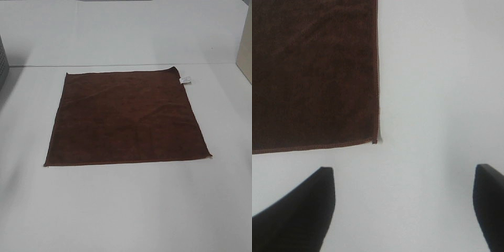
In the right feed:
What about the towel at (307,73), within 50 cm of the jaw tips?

yep

